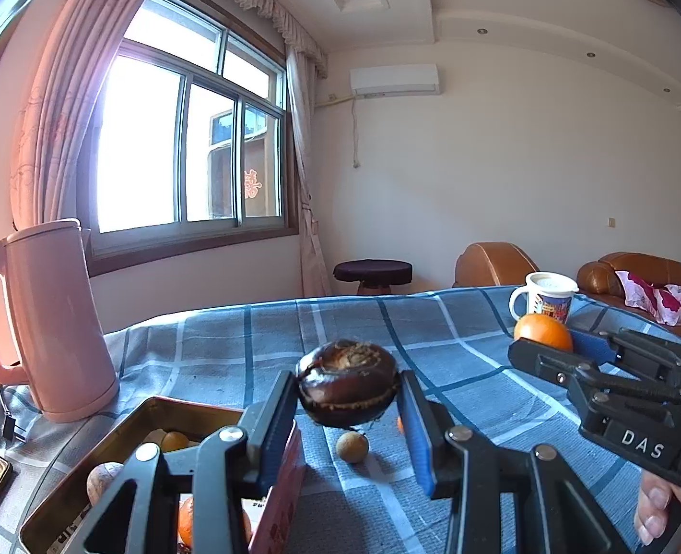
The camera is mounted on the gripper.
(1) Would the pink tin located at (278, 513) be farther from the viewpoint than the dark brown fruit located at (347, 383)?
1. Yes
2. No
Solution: 1
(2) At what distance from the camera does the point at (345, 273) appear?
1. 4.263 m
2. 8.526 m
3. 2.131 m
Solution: 3
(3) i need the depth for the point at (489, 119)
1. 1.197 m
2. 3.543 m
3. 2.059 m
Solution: 3
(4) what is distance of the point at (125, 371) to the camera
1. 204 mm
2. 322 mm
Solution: 2
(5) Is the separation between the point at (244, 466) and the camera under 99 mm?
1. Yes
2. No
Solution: 1
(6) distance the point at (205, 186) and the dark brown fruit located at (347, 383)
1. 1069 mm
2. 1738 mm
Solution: 2
